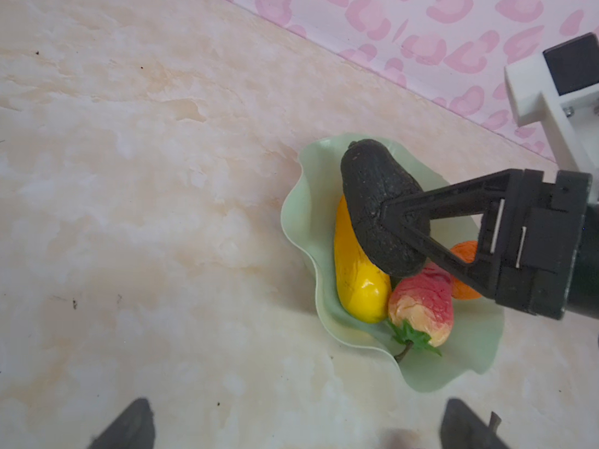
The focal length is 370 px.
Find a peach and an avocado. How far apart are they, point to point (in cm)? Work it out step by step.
Peach: at (422, 302), depth ≈ 28.4 cm
Avocado: at (378, 205), depth ≈ 25.9 cm
Offset across the image ≈ 8.0 cm
Depth offset = 28.4 - 25.9 = 2.5 cm
Distance = √(offset across the image² + depth offset²) = √(8.0² + 2.5²) = 8.4 cm
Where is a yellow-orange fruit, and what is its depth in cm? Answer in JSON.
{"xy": [356, 279], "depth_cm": 30.7}
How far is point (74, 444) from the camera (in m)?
0.206
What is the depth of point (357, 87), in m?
0.539
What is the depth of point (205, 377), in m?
0.253
